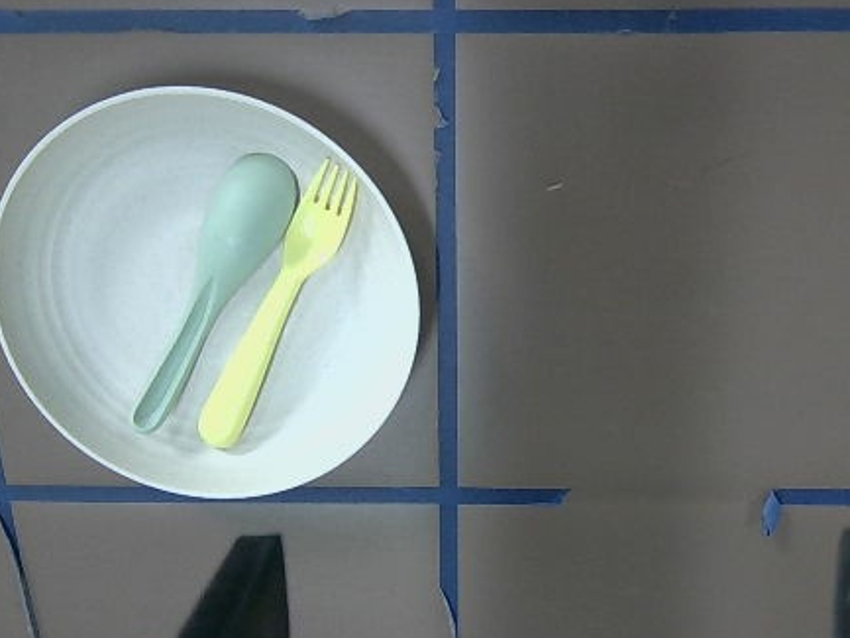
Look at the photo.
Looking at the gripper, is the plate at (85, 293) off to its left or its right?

left

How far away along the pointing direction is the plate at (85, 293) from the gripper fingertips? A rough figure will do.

11 in

